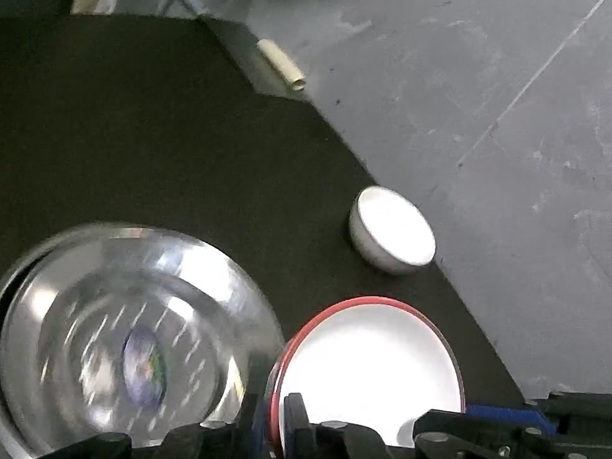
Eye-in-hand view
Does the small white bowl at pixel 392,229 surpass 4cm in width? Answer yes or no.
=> Yes
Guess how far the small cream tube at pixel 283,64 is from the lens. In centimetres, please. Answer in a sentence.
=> Measured from the camera, the small cream tube at pixel 283,64 is 51.8cm away.
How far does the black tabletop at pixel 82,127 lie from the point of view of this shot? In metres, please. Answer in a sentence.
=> The range from the camera to the black tabletop at pixel 82,127 is 0.338m.
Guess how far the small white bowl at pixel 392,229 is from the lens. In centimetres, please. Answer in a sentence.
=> The camera is separated from the small white bowl at pixel 392,229 by 38.6cm.
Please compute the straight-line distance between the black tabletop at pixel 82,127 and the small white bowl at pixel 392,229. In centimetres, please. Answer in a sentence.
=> A string stretched from the black tabletop at pixel 82,127 to the small white bowl at pixel 392,229 would measure 27.5cm.
